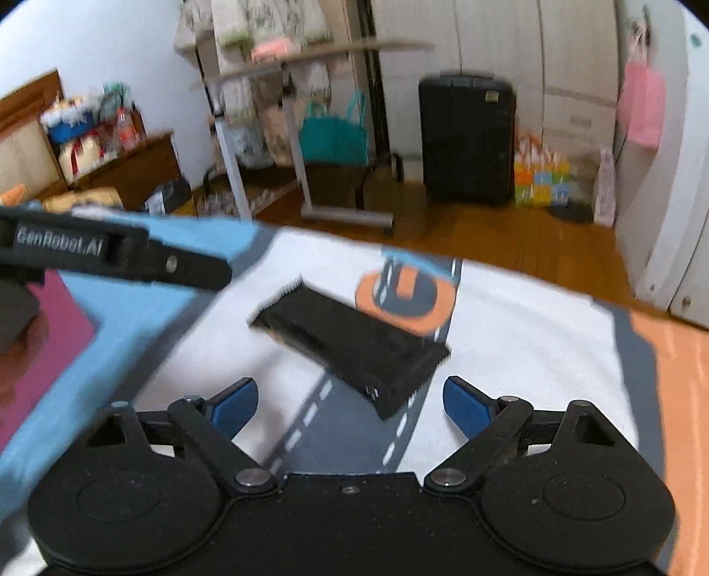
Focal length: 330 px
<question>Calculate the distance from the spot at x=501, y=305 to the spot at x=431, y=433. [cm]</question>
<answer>11.2 cm</answer>
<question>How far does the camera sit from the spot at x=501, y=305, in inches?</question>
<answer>8.7 in</answer>
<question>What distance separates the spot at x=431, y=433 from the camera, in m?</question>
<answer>0.160 m</answer>
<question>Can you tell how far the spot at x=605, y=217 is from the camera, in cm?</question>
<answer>106.8 cm</answer>
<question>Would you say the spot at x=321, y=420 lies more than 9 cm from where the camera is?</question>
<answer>yes</answer>
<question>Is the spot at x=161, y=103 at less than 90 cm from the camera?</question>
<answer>no</answer>
